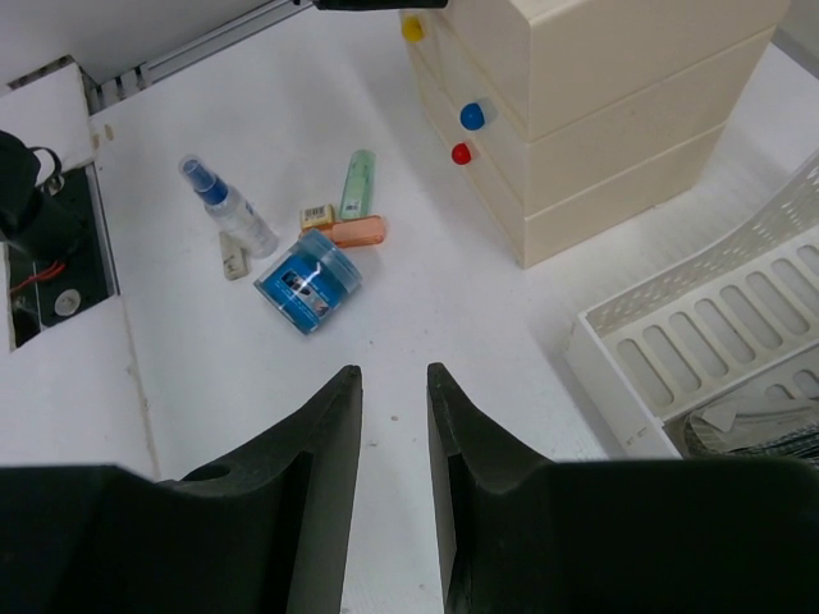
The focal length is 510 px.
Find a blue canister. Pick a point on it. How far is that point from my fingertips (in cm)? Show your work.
Where the fingertips would meet: at (394, 376), depth ≈ 14.9 cm
Blue canister: at (314, 278), depth ≈ 41.2 cm
Ahead = object depth − fingertip depth = 41.2 − 14.9 = 26.3 cm
Right of the fingertips ≈ -7.4 cm
Down from the fingertips ≈ -4.6 cm
Total distance = √(ahead² + right² + down²) = √(26.3² + (-7.4)² + (-4.6)²) = 27.7 cm
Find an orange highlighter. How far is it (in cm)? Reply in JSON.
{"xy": [365, 230], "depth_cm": 47.5}
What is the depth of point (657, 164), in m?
0.378
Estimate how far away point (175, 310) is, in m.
0.495
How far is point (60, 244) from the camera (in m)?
0.526
